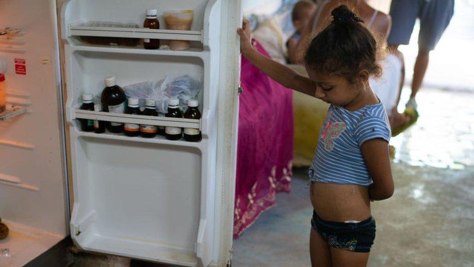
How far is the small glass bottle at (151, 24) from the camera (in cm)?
161.0
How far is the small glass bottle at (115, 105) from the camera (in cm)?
168.6
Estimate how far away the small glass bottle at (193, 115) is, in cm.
163.3
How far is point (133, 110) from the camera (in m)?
1.669
